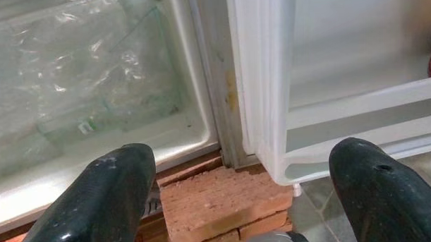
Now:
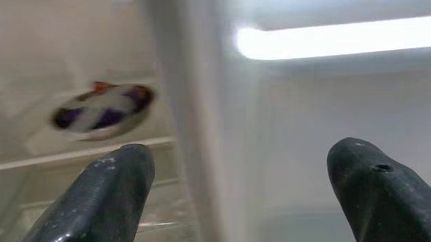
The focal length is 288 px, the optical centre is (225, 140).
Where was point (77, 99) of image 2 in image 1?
out of view
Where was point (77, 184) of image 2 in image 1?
on the gripper
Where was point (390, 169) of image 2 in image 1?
on the gripper
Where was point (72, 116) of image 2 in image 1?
out of view
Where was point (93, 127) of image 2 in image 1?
out of view
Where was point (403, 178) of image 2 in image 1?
on the gripper
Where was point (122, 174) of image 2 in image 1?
on the gripper
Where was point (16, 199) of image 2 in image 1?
out of view
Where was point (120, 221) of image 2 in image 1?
on the gripper
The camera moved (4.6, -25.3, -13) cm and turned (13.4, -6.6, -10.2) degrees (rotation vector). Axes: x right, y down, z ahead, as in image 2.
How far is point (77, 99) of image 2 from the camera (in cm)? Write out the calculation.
In image 1: out of view, so can't triangulate
Depth by eye ≈ 44.6 cm
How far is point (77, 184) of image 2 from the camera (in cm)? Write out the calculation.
In image 1: it moves with the camera, so can't triangulate
Depth by eye ≈ 6.8 cm
